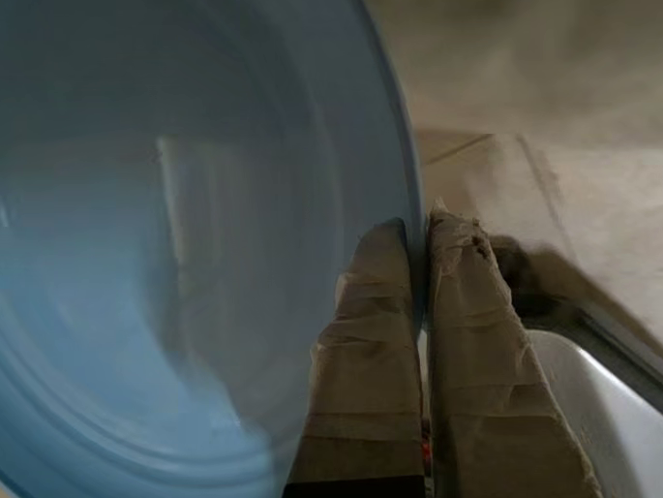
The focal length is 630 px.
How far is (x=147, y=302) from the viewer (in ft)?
0.671

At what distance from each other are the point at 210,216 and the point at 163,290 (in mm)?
32

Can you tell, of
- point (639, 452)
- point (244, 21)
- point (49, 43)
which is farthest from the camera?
point (639, 452)

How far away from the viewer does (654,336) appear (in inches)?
24.94

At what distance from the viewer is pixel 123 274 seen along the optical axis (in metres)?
0.206

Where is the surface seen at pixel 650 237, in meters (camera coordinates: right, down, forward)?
(0.324, -0.011, 0.613)

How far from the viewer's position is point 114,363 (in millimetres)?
209

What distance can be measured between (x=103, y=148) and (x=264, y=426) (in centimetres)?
9.9

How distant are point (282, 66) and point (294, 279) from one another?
0.058 meters

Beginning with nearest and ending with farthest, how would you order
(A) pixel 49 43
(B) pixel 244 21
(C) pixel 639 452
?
(B) pixel 244 21
(A) pixel 49 43
(C) pixel 639 452

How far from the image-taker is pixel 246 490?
18.6cm

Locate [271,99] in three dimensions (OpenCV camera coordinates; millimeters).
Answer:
(-15, -39, 165)

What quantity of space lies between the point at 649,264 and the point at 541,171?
145 mm

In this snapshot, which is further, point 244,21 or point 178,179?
point 178,179

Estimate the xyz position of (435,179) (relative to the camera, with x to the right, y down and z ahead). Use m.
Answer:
(0.123, -0.081, 0.728)

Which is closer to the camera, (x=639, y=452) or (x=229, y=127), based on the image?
(x=229, y=127)

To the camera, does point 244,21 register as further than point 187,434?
No

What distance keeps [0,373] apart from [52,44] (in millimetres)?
106

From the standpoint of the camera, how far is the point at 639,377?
16.69 inches

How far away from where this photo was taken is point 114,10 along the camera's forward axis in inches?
7.03

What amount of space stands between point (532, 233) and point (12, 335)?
0.569m

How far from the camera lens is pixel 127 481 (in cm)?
19.7

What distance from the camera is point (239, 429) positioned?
19.2 centimetres
